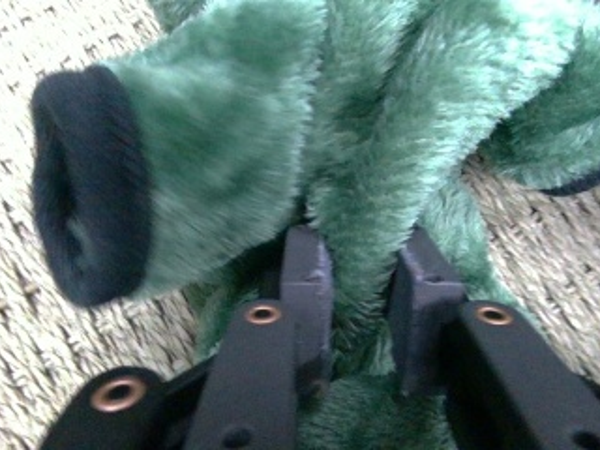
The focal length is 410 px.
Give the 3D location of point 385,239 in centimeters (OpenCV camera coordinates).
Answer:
(1.8, 0.3, 8.6)

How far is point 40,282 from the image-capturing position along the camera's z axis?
0.483 feet

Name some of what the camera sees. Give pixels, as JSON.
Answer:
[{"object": "green garment", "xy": [360, 188]}]

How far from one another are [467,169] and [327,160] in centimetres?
8.4

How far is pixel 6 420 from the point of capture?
0.14 meters

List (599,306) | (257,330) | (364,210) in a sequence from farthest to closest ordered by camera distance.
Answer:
(599,306) → (364,210) → (257,330)

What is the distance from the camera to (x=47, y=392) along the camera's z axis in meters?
0.14

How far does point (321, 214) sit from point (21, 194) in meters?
0.12

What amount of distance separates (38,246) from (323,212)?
0.373 ft

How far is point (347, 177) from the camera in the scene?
0.09m

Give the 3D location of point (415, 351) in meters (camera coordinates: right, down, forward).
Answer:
(0.022, 0.024, 0.078)

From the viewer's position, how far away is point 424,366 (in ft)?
0.26

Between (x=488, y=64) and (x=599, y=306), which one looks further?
(x=599, y=306)

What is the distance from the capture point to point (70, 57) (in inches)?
6.46

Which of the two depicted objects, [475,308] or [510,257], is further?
[510,257]

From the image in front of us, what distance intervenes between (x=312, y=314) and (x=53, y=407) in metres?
0.12

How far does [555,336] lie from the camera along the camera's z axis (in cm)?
14.0

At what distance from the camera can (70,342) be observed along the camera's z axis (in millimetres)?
143
